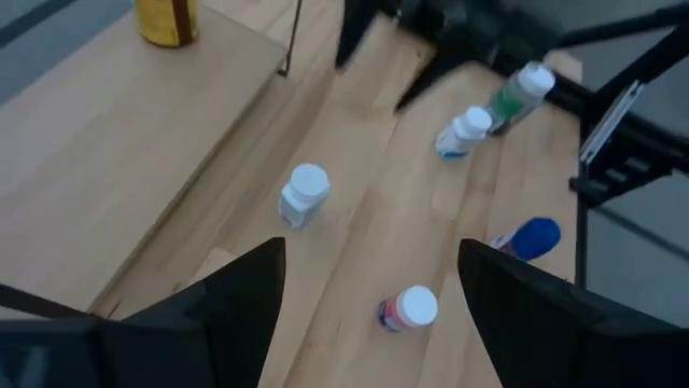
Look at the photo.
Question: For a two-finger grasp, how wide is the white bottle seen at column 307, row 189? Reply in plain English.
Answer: Around 1.7 in, I'd say.

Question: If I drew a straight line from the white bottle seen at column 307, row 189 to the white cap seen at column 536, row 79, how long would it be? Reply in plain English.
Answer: I'd say 16.0 in.

